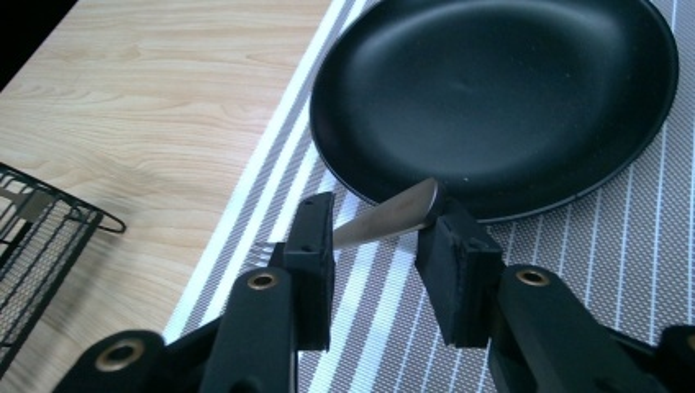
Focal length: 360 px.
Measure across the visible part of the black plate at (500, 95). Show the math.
Actual span ≈ 20.0 cm
Edge pixels: (310, 111), (667, 111)
Apparent span = 667 - 310 = 357 px
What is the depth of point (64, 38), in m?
0.521
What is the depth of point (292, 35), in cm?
34.4
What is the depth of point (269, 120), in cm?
30.2
